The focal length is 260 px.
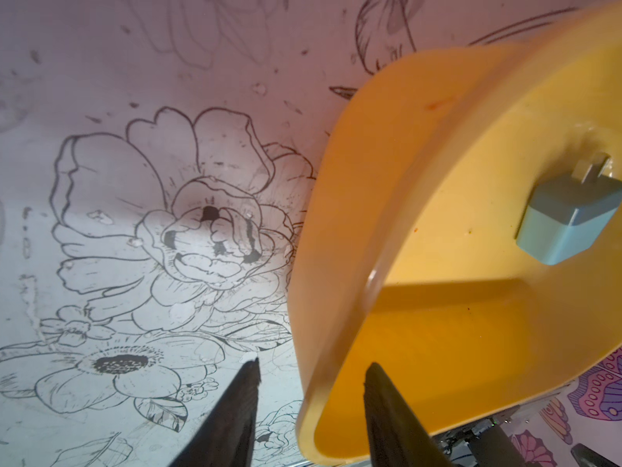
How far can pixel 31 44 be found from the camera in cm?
6.8

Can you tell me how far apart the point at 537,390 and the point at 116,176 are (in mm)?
252

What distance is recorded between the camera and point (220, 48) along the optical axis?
0.080 m

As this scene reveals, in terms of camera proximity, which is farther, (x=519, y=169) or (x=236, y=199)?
(x=519, y=169)

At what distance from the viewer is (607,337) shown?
17.6cm

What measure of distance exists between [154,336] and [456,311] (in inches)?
7.46

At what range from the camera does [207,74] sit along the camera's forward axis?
0.083 metres

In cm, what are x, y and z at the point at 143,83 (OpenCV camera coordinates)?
(-5.1, -4.2, 7.9)

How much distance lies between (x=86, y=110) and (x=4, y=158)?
0.028m

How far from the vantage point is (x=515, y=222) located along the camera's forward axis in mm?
165

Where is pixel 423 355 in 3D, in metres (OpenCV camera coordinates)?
(0.067, 0.068, 0.156)

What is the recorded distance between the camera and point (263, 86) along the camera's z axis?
0.089 metres

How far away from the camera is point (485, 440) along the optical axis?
0.430m

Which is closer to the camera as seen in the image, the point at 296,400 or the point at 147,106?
the point at 147,106

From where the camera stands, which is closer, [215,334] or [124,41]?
[124,41]

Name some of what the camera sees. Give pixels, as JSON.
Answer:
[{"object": "yellow tray", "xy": [336, 202]}]

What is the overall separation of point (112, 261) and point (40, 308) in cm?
3.4

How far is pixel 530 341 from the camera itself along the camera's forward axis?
0.190 m
